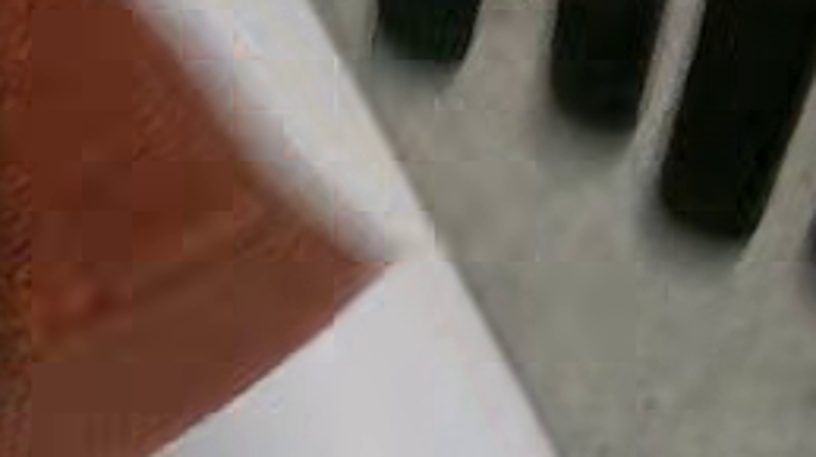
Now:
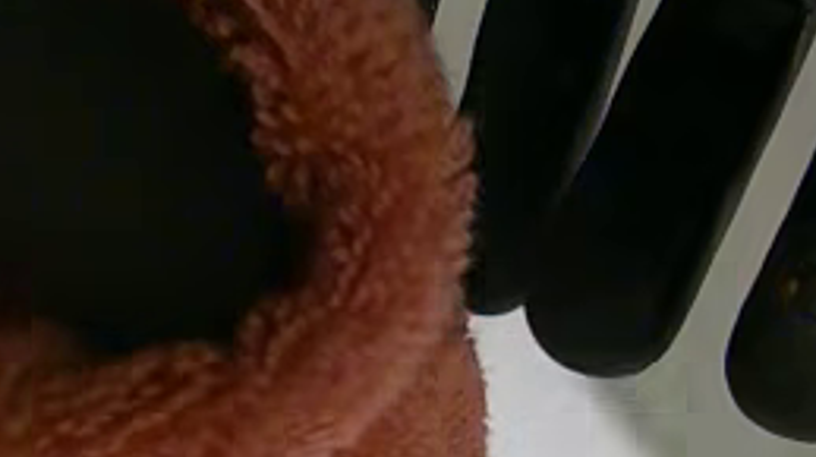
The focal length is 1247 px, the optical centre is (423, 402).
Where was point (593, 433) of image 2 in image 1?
out of view
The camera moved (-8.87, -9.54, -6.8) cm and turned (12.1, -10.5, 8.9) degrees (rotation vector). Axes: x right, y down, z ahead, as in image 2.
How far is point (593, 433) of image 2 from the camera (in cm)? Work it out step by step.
In image 1: out of view, so can't triangulate
Depth by eye ~ 58.2 cm
